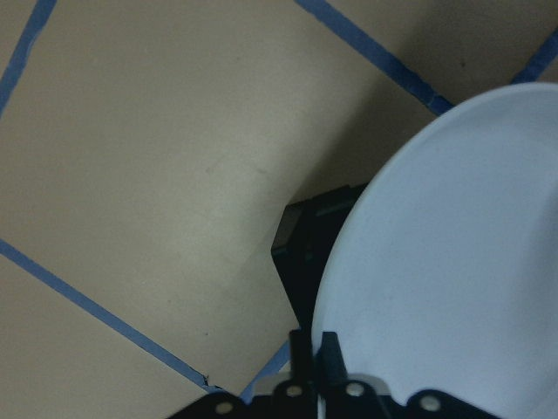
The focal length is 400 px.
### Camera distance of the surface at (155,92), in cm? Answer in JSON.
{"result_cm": 23.1}

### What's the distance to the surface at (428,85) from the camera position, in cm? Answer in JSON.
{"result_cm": 21.6}

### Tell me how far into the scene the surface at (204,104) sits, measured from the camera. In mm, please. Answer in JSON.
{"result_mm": 230}

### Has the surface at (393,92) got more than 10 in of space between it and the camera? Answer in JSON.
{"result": false}

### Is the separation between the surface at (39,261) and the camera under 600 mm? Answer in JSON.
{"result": true}

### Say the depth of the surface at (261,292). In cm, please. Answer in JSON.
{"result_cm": 25.8}

